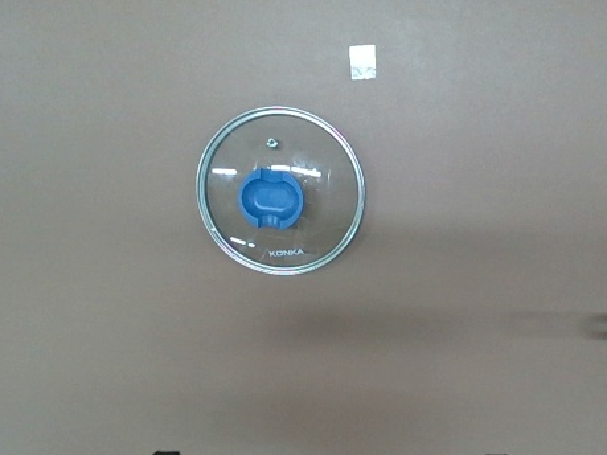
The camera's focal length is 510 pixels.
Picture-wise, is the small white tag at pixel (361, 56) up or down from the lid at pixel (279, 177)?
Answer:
up
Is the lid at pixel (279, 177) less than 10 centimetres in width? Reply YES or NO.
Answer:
NO
